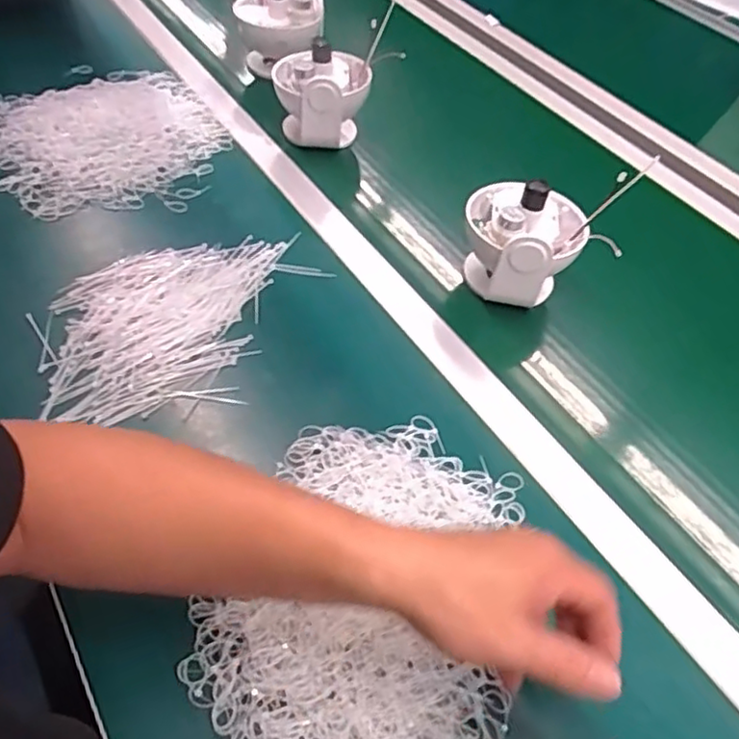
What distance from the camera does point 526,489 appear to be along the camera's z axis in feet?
1.667

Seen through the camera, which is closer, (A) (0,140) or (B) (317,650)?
(B) (317,650)

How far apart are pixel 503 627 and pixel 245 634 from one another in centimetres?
17.8

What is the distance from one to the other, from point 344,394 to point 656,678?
1.009 feet

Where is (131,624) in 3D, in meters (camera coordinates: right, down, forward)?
(-0.150, 0.161, 0.406)

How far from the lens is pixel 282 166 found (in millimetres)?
845

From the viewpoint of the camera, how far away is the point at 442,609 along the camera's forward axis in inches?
11.98

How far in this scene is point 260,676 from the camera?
38.9 cm

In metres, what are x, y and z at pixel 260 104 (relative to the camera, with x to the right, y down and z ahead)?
(-0.147, -0.357, 0.867)

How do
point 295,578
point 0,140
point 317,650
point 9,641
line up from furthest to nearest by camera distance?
point 0,140 > point 9,641 > point 317,650 > point 295,578

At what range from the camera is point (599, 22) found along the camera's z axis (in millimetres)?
1827

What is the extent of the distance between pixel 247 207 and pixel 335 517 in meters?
0.474

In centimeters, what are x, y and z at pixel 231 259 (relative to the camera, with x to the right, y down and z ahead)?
(-13.7, -10.9, 63.9)

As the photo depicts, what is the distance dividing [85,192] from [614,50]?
173.5cm

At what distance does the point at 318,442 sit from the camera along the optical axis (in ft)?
1.676

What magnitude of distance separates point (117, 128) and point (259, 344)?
361mm

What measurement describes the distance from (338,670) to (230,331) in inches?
12.27

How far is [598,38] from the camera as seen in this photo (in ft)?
6.117

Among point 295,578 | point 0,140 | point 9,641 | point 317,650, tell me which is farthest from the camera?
point 0,140

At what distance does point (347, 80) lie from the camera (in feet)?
2.620

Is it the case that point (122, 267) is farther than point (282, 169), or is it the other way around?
point (282, 169)

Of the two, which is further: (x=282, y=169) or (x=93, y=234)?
(x=282, y=169)

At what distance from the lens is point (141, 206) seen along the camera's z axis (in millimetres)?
690
